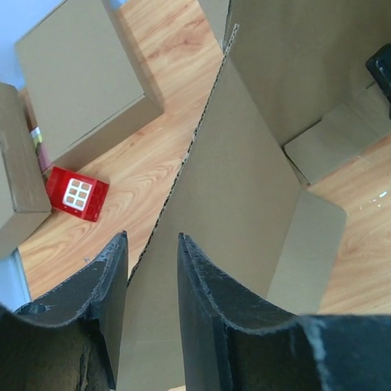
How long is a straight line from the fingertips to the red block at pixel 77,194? 0.419m.
